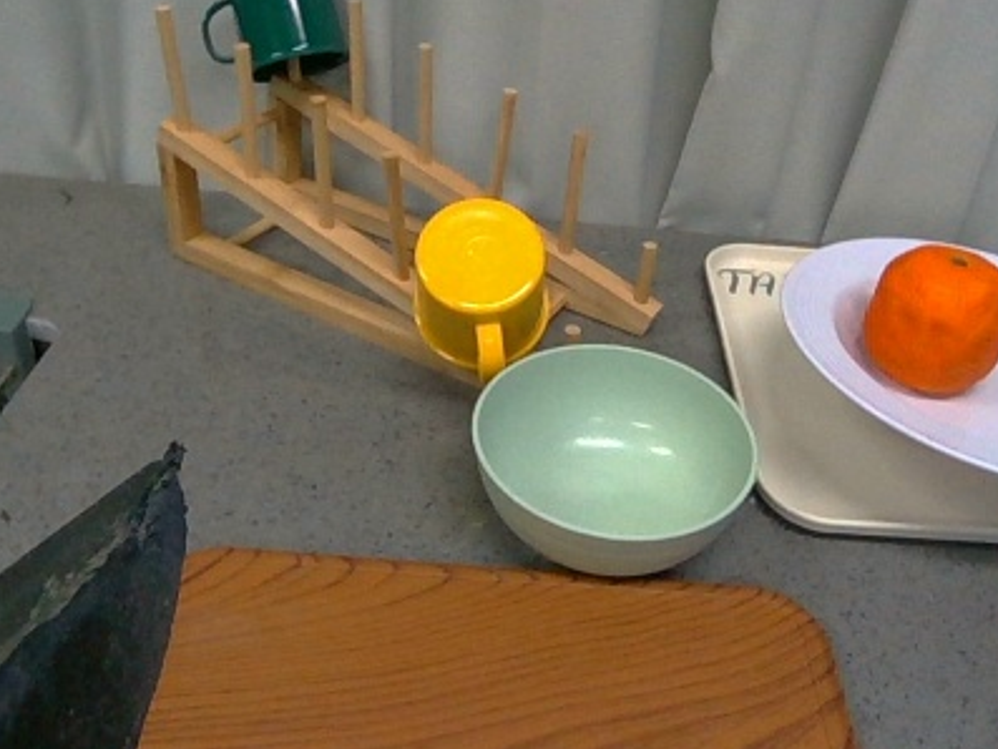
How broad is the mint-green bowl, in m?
0.132
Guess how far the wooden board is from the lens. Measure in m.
0.394
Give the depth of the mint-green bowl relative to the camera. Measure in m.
0.534
